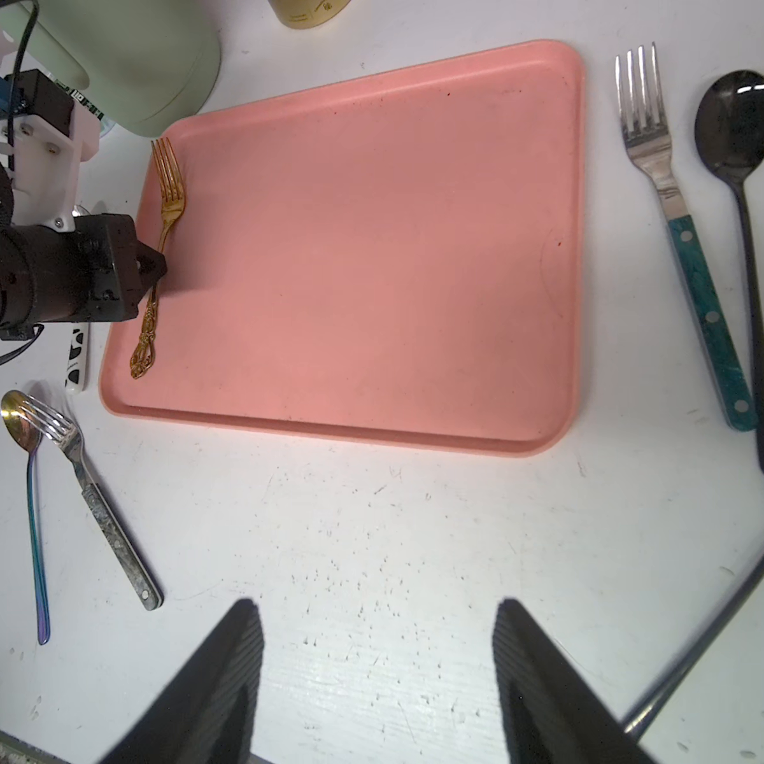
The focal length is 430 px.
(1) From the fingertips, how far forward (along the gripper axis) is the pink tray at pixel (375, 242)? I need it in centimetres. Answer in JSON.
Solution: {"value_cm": 26.6}
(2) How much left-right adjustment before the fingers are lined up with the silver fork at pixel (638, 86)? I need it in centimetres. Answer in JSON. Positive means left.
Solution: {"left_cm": -17.0}
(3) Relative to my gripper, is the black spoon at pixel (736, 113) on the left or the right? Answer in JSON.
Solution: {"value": "right"}
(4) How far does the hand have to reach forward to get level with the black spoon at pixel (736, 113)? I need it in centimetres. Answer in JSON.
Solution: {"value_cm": 21.7}
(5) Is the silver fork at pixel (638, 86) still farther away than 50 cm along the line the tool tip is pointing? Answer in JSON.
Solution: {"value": false}
